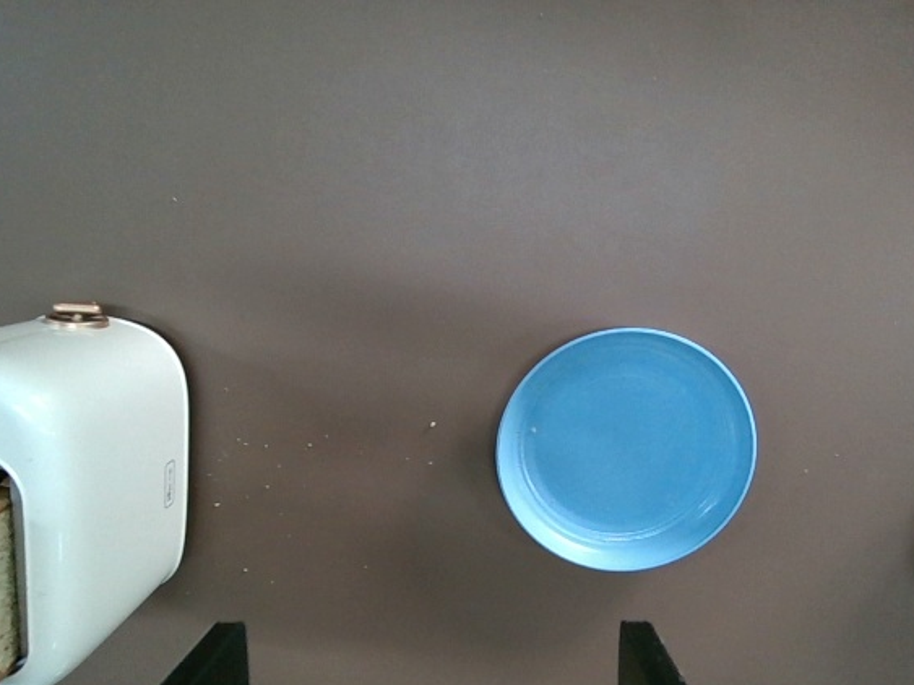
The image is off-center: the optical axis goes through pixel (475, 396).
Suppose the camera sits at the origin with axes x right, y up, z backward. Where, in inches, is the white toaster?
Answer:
-9.4, 0.0, -14.4
